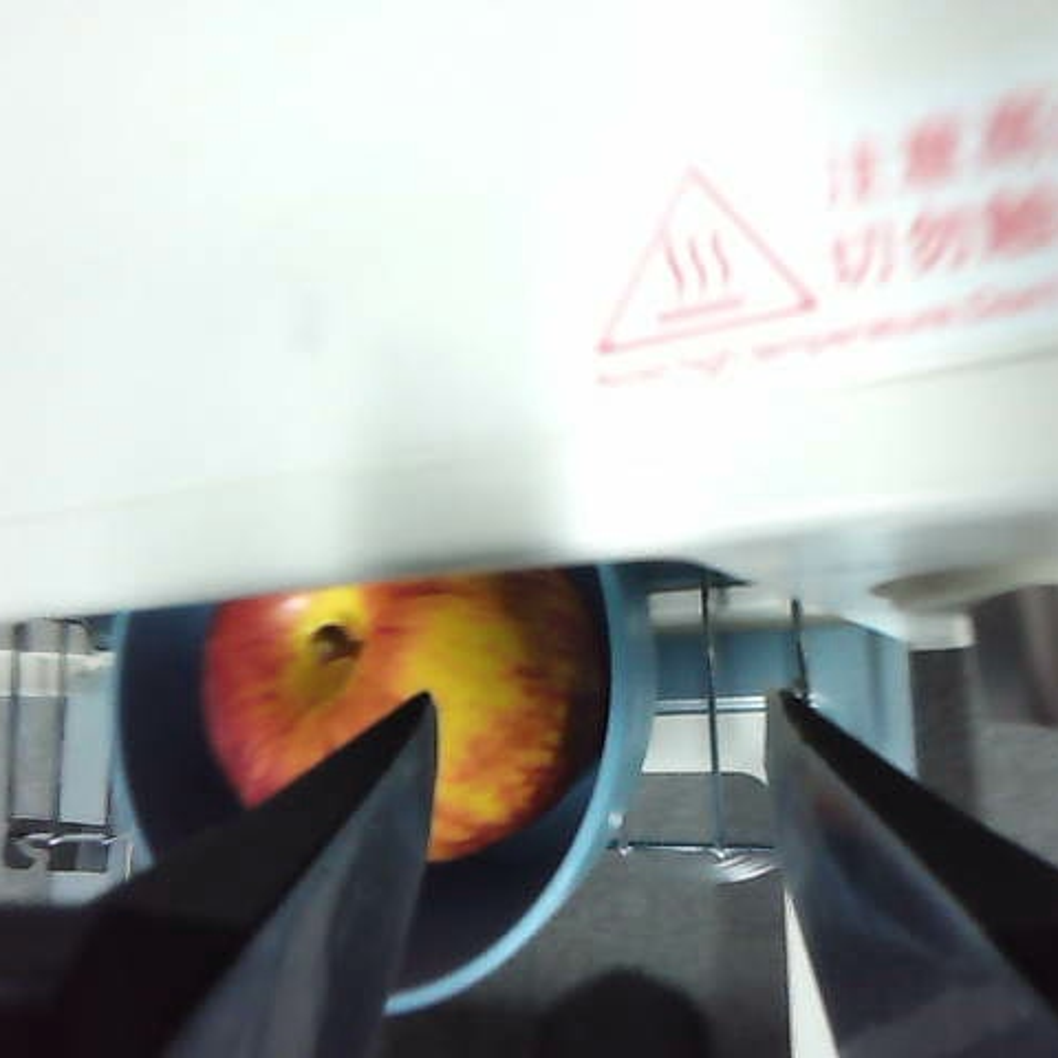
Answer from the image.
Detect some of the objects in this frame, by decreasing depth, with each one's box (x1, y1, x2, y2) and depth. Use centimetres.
- metal wire rack: [611, 571, 809, 879], 28.6 cm
- blue bowl: [115, 566, 655, 1014], 18.4 cm
- red yellow apple: [203, 571, 606, 860], 17.0 cm

